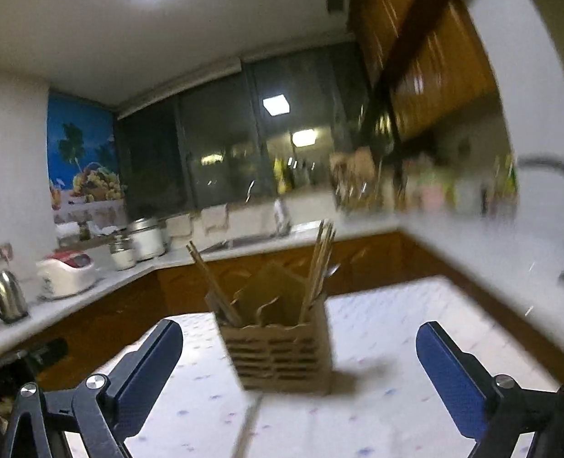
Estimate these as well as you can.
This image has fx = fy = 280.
[INFO] farthest of the point at 114,243 and the point at 467,309: The point at 114,243.
[INFO] closer: the point at 340,347 or the point at 281,220: The point at 340,347.
[INFO] depth order the point at 132,242 vs the point at 347,237 - farther: The point at 132,242.
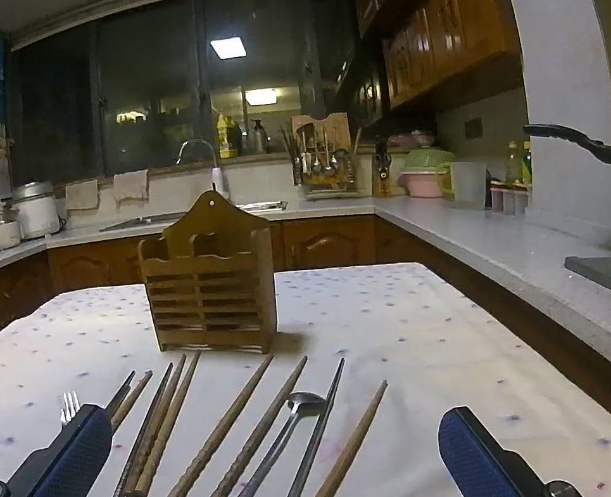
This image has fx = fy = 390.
[INFO] farthest of the point at 199,3 and the point at 510,288: The point at 199,3.
[INFO] closer: the point at 207,90 or the point at 40,407: The point at 40,407.
[INFO] depth order the point at 264,407 vs the point at 151,474 - farther: The point at 264,407.
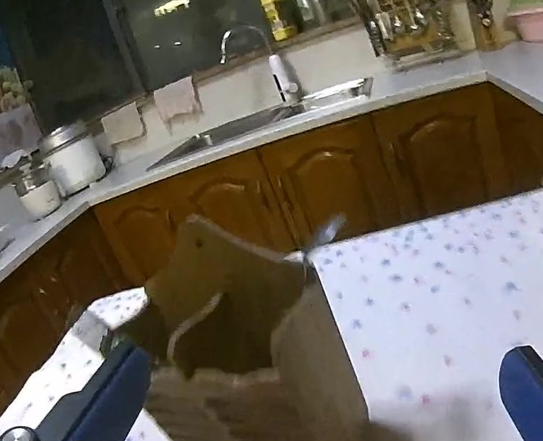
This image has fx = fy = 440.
[INFO] farthest of the point at 402,44 and the point at 158,416: The point at 402,44.
[INFO] closer: the point at 210,217 or the point at 536,421: The point at 536,421.
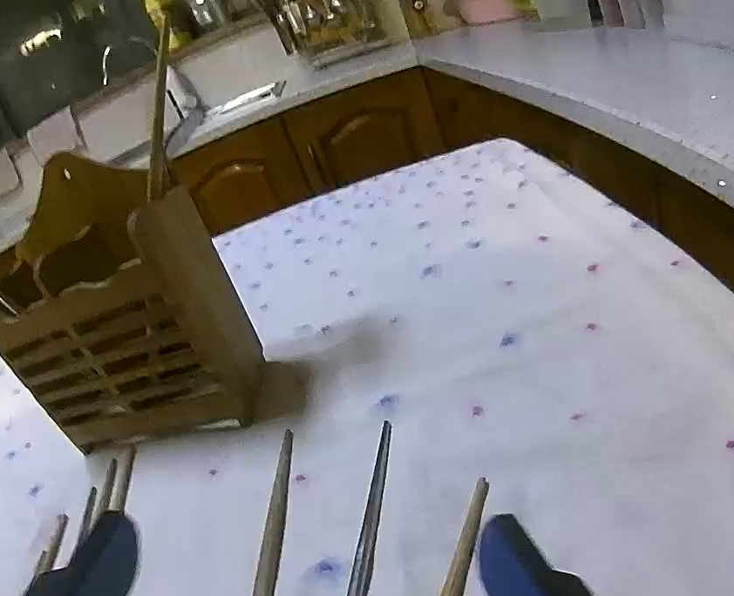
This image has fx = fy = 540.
[INFO] farthest of the point at 210,267 and the point at 10,86: The point at 10,86.
[INFO] closer: the point at 550,256 or the point at 345,587: The point at 345,587.
